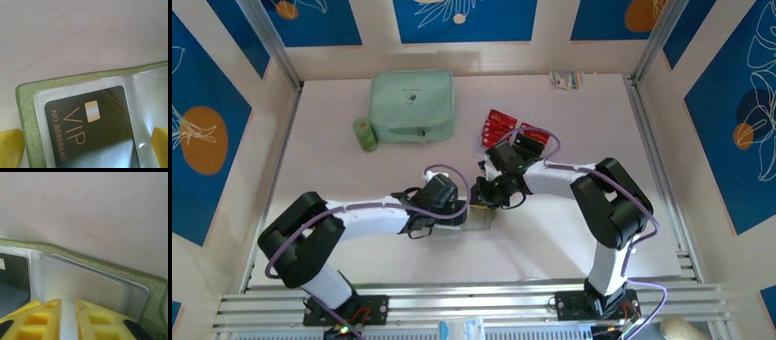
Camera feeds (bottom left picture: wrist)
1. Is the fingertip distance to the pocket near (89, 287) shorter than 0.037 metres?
Yes.
